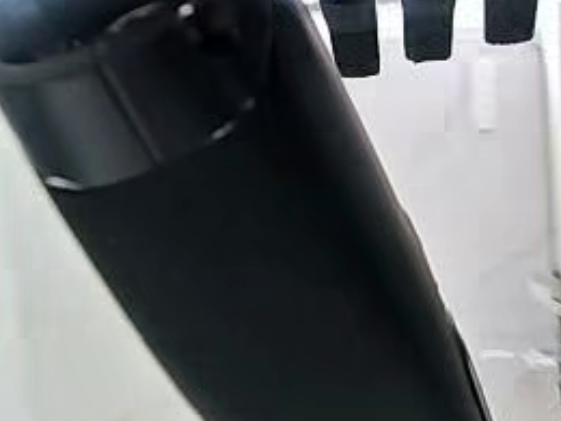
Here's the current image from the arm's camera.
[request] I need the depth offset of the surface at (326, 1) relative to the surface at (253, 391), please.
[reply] About 0.059m further away.
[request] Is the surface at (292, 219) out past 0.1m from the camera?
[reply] no
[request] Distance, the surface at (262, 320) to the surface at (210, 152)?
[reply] The distance is about 0.022m.
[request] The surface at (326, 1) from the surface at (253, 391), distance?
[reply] Roughly 0.091m.
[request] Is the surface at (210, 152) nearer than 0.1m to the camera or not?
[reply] yes
